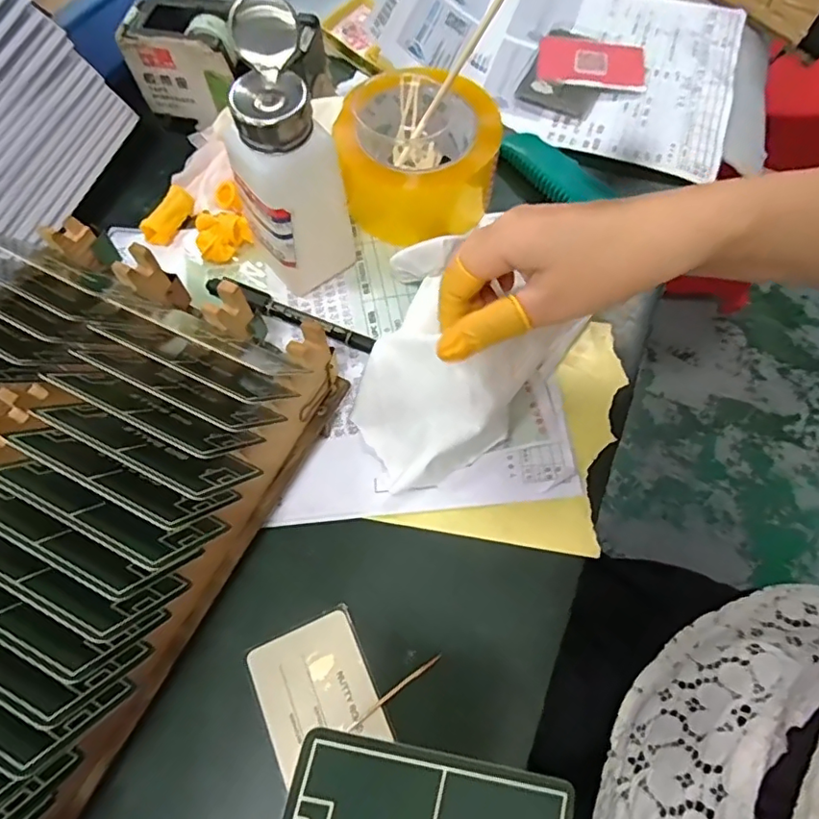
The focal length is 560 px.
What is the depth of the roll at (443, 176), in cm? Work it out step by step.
Edge pixels: (415, 67), (415, 245)
Physical size ≈ 12.2 cm
Size in pixels = 245 - 67 = 178 px
Distance = focal length · physical size / size in pixels = 560 · 12.2 / 178 = 38.4 cm
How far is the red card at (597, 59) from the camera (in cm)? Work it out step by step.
Edge pixels: (536, 58), (645, 69)
Physical size ≈ 9.0 cm
Size in pixels = √((645 - 536)² + (69 - 58)²) = 110 px
Distance = focal length · physical size / size in pixels = 560 · 9.0 / 110 = 45.8 cm
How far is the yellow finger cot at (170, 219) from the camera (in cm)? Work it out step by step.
Edge pixels: (187, 192), (146, 242)
Physical size ≈ 4.6 cm
Size in pixels = √((187 - 146)² + (242 - 192)²) = 65 px
Distance = focal length · physical size / size in pixels = 560 · 4.6 / 65 = 39.6 cm
